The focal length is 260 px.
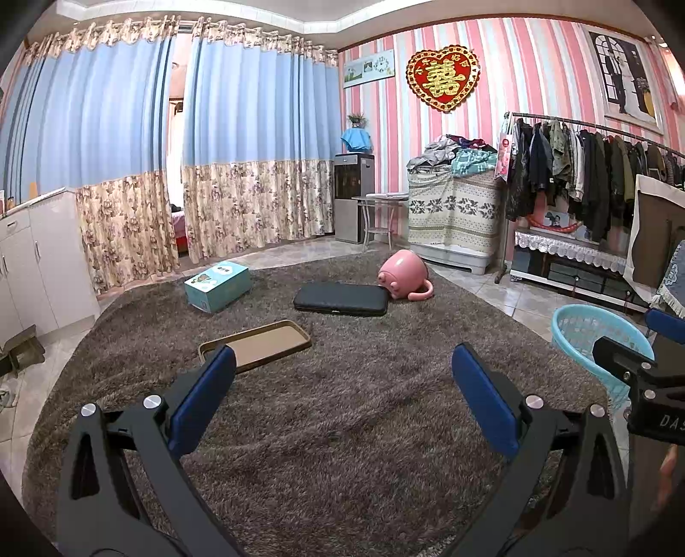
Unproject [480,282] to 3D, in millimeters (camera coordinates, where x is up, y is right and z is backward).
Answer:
(-73, 1062, -1834)

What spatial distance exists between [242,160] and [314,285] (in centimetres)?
236.2

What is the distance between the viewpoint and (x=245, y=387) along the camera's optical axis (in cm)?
25.5

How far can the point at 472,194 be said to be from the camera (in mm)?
1827

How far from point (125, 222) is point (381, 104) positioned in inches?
114.06

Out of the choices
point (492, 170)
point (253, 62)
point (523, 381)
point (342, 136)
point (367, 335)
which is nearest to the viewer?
point (523, 381)

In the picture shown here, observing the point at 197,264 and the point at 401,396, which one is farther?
the point at 197,264

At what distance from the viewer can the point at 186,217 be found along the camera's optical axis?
208.0cm

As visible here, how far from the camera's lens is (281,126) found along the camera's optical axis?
2492 millimetres

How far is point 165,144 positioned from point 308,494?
249.6 centimetres

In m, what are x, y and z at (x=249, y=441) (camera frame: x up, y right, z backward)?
(-0.151, -0.083, -0.191)

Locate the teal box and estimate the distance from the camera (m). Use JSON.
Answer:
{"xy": [218, 285], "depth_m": 0.415}

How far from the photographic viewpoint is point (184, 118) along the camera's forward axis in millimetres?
1760

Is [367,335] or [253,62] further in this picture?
[253,62]

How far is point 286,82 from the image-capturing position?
2.348 metres

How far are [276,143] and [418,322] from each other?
2712 mm

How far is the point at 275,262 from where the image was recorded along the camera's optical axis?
2.354 metres

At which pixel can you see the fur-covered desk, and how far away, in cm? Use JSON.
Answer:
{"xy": [342, 428], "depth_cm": 20.6}

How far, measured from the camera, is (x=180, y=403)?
0.207 feet
